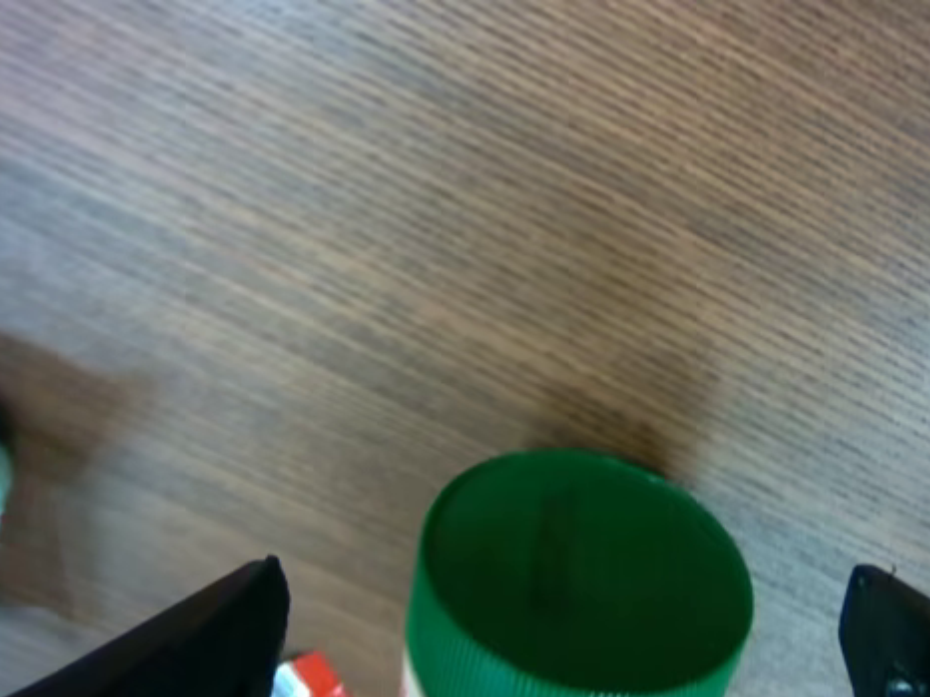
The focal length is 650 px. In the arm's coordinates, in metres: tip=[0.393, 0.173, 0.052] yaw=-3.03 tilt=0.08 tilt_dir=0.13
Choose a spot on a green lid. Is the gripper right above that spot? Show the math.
Green lid: at (579, 606)
Spot straight below the gripper: (585, 396)
Offset right in the image ≈ 0.001 m
Offset up in the image ≈ -0.015 m
Image right, in the arm's axes = (cos(yaw), sin(yaw)) = (cos(-3.03), sin(-3.03)) = (-0.994, -0.111)
Image up, in the arm's axes = (-sin(yaw), cos(yaw)) = (0.111, -0.994)
Move = offset right × image right + offset up × image up = 0.001 × (-0.994, -0.111) + (-0.015) × (0.111, -0.994) = (-0.003, 0.015) m
Target = tip + move = (0.393, 0.173) + (-0.003, 0.015) = (0.390, 0.188) m
Length of the move = √((-0.003)² + 0.015²) = 0.015 m
Lined up (within 0.02 m)? 0.015 < 0.02, so yes
